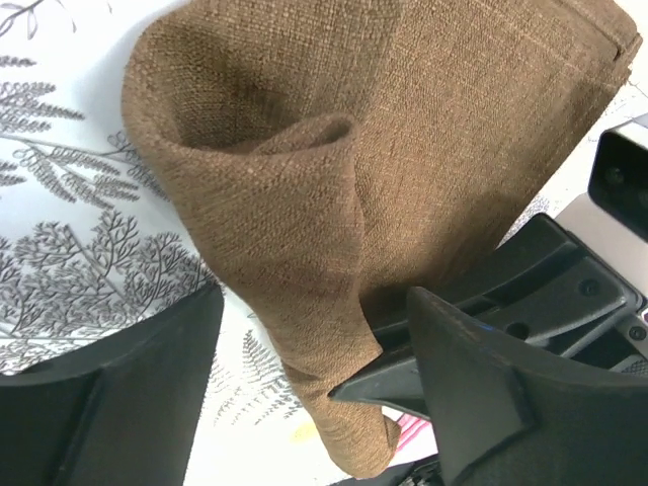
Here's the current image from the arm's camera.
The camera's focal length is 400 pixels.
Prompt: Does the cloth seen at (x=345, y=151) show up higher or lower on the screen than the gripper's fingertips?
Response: Higher

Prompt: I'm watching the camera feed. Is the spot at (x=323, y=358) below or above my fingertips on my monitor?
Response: Below

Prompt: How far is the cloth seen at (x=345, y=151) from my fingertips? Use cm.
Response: Around 6.4 centimeters

